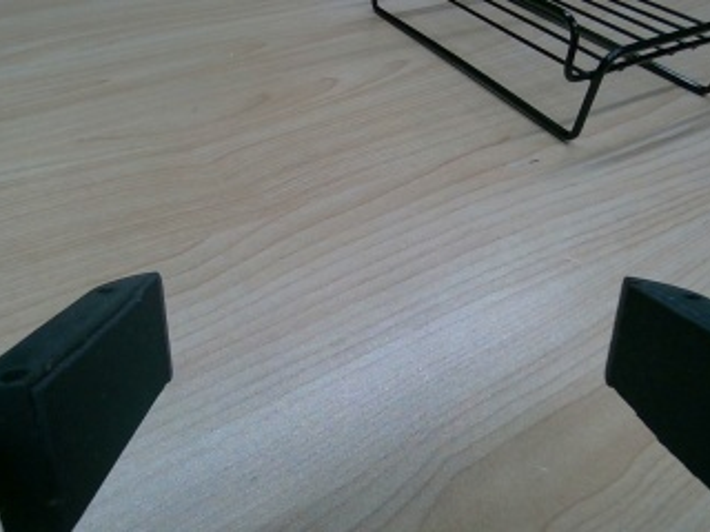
**Question:** From the camera, how far is the spot at pixel <163, 49>? A rough figure will do.
**Answer:** 301 mm.

**Question:** Quick one: depth of the spot at pixel <300, 182>? A rough figure will do.
**Answer:** 215 mm.

**Question:** please estimate depth for the spot at pixel <52, 213>
A rough figure will do.
**Answer:** 198 mm.

**Question:** does the camera sit more than 370 mm from the spot at pixel <258, 147>
Yes or no?
**Answer:** No.

**Question:** What's the distance from my viewpoint to the spot at pixel <515, 171>? A rough figure will do.
**Answer:** 225 mm.

**Question:** Distance of the spot at pixel <451, 169> from the lens? A rough figure will do.
**Answer:** 224 mm.

